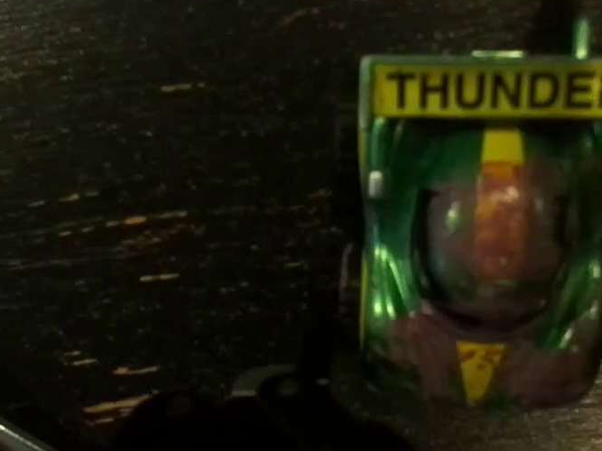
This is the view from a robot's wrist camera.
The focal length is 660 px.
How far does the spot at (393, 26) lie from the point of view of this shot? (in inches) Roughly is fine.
6 inches
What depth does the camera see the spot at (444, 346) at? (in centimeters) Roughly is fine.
13 centimeters
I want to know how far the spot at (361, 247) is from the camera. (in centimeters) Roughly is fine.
17 centimeters
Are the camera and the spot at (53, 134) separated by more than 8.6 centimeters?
yes
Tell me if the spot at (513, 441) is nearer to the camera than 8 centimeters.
no
